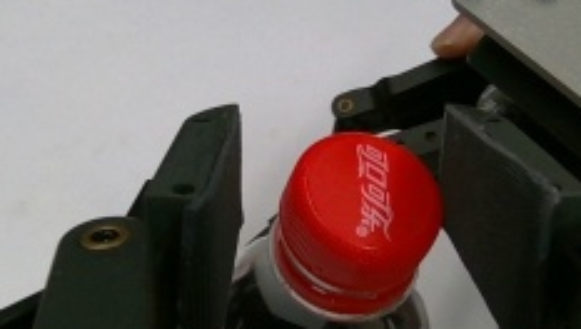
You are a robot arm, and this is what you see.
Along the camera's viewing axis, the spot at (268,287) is 0.124 m out.
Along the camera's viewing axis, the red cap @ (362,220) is 0.106 m out.
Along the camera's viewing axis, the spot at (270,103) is 0.397 m out.
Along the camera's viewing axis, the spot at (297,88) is 0.409 m out.
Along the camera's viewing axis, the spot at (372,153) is 0.117 m out.
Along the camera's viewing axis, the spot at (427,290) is 0.323 m out.
